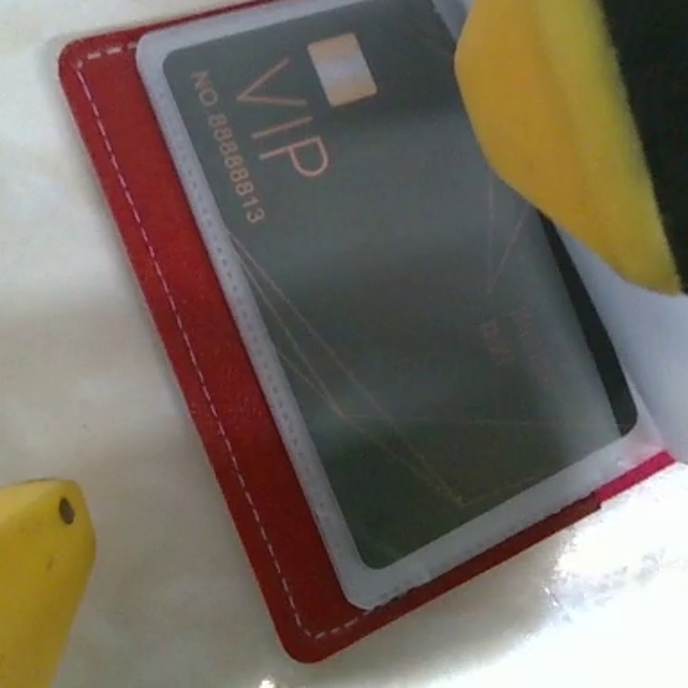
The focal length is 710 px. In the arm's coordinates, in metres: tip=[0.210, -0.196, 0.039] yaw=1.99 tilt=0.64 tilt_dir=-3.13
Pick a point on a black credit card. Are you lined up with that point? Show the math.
Black credit card: pixel (396, 347)
Spot straight below the gripper: (406, 493)
Gap right in the image: about -0.002 m
Gap up in the image: about 0.023 m
Image right, in the arm's axes = (cos(yaw), sin(yaw)) = (cos(1.99), sin(1.99)) = (-0.407, 0.913)
Image up, in the arm's axes = (-sin(yaw), cos(yaw)) = (-0.913, -0.407)
Move = gap right * image right + gap up * image up = -0.002 * (-0.407, 0.913) + 0.023 * (-0.913, -0.407) = (-0.020, -0.011) m
Goal = tip + move = (0.210, -0.196) + (-0.020, -0.011) = (0.190, -0.207) m
Distance to move = sqrt((-0.020)^2 + (-0.011)^2) = 0.023 m
Lined up (within 0.02 m)? 0.023 >= 0.02, so no
